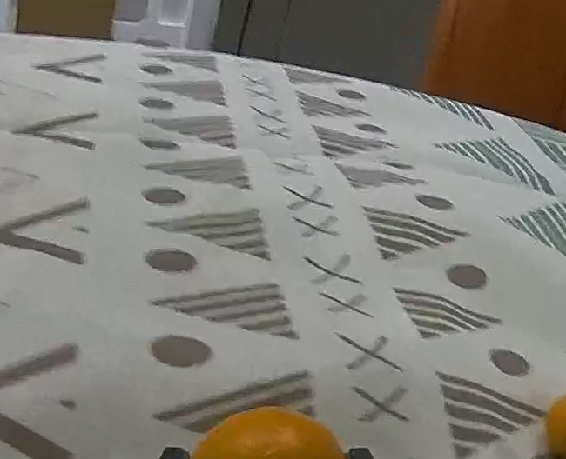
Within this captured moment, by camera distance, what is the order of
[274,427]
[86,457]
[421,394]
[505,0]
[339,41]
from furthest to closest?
1. [339,41]
2. [505,0]
3. [421,394]
4. [86,457]
5. [274,427]

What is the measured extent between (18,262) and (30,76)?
17.0 cm

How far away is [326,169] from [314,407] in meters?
0.15

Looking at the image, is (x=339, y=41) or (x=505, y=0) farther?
(x=339, y=41)

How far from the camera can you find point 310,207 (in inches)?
11.00

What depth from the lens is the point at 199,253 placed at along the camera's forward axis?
23.9cm

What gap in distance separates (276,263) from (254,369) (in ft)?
0.19

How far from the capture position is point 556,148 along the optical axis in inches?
17.48

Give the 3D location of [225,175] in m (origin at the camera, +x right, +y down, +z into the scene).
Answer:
(-0.026, -0.025, 0.291)

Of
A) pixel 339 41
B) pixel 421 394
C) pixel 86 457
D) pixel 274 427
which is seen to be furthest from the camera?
pixel 339 41

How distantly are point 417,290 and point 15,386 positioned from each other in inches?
6.12

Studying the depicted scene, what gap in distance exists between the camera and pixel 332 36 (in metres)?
1.61

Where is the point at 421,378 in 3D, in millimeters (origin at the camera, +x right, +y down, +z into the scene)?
(46, 49, 208)

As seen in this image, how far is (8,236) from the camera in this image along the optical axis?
0.735 feet

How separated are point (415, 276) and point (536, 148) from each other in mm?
225

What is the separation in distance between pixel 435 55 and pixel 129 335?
1.659 feet

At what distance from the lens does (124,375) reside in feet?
0.59

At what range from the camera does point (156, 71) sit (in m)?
0.38

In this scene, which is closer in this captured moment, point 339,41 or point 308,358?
point 308,358

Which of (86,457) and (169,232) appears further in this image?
(169,232)

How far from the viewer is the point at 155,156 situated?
0.961 feet

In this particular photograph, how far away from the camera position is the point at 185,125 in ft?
1.07

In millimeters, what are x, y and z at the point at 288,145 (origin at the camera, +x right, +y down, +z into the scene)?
(3, -44, 336)
